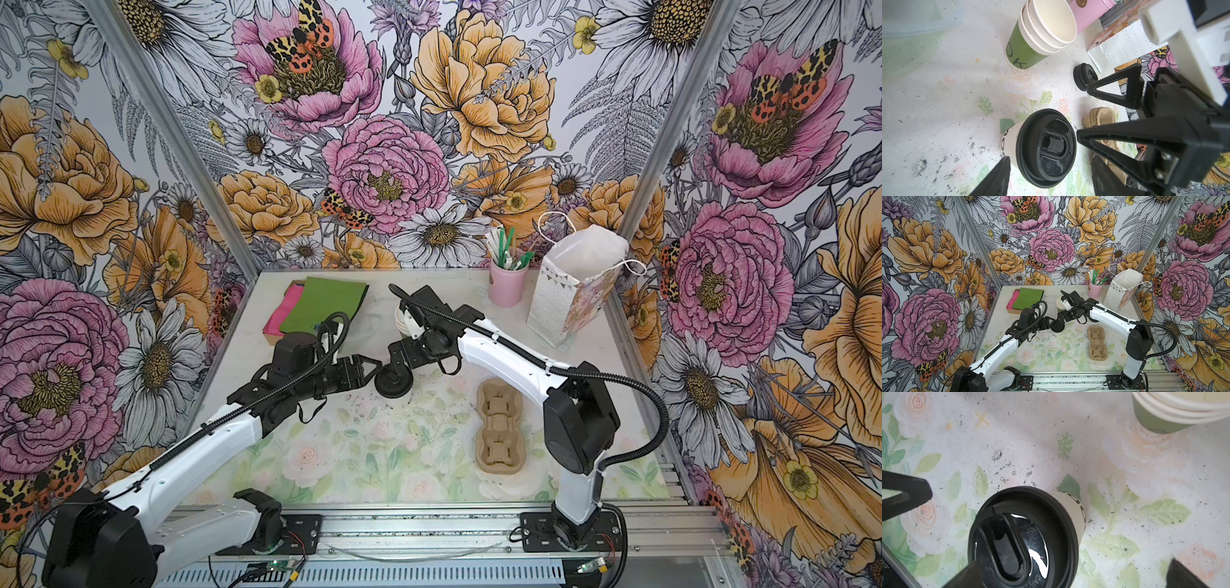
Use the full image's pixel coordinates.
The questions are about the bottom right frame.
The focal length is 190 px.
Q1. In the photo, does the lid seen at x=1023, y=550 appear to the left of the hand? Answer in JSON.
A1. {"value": true}

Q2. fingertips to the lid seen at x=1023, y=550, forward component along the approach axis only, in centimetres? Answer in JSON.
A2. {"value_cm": 2}

